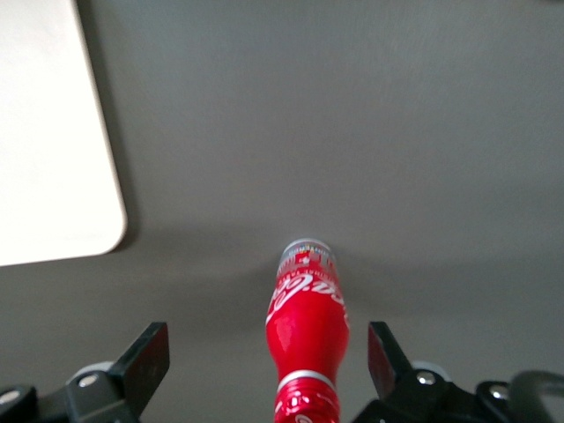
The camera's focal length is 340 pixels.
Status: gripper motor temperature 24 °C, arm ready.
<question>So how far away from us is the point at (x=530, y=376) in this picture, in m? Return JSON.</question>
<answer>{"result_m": 0.094}</answer>
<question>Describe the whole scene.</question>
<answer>A red bottle with a Coca-Cola style label sits near the bottom center against a plain grey surface, between two black gripper fingers. A bright white panel fills the upper left corner.</answer>
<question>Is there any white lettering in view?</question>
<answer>Yes, there is.</answer>
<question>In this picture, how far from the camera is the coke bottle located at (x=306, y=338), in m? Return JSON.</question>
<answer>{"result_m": 0.168}</answer>
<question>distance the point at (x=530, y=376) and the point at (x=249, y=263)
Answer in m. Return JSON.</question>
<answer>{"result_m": 0.233}</answer>
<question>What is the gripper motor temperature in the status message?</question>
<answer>The gripper motor temperature is 24 °C.</answer>
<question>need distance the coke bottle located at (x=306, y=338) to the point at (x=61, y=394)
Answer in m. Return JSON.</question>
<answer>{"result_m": 0.104}</answer>
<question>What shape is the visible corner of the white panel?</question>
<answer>The panel's visible corner is rounded.</answer>
